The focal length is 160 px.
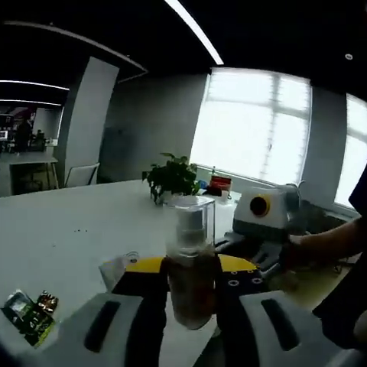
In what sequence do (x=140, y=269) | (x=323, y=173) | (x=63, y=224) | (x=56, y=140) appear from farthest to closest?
(x=56, y=140) → (x=323, y=173) → (x=63, y=224) → (x=140, y=269)

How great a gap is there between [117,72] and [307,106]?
135.94 inches

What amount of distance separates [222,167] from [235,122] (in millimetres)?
755

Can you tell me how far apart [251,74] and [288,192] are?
9.204 feet

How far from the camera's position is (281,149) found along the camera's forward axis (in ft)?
6.65

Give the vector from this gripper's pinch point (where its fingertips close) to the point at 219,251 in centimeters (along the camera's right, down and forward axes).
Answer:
(3.9, 3.1, 5.3)

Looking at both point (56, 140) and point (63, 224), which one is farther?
point (56, 140)

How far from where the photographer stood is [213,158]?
8.358 ft

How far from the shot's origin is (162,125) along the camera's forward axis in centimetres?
282.6

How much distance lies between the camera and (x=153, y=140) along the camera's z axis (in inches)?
115.01

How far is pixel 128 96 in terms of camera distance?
10.383ft

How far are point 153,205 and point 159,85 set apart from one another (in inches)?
108.21

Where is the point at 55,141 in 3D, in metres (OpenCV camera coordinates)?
(-4.130, -1.318, 3.847)

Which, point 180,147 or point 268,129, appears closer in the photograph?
point 268,129

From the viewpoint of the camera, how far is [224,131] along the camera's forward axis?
2416 mm

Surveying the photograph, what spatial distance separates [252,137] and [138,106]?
235.7 cm

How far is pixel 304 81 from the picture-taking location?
161.3 cm

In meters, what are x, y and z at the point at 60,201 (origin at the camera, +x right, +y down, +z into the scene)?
(-0.736, 0.106, 0.750)

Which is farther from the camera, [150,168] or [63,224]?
[150,168]

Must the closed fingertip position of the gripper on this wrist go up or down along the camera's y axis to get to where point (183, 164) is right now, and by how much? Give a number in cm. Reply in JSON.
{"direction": "up", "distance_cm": 17.9}

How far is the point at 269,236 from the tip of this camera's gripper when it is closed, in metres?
0.11

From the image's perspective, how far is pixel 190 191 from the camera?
1.07 metres

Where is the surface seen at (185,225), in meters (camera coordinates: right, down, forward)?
(0.001, 0.025, 0.094)

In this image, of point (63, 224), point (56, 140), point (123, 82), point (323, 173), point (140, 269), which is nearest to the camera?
point (140, 269)

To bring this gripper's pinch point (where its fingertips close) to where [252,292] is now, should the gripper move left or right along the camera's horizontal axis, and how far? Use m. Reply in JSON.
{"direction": "right", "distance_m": 0.029}

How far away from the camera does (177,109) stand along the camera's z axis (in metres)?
2.68

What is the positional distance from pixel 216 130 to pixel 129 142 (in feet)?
5.90
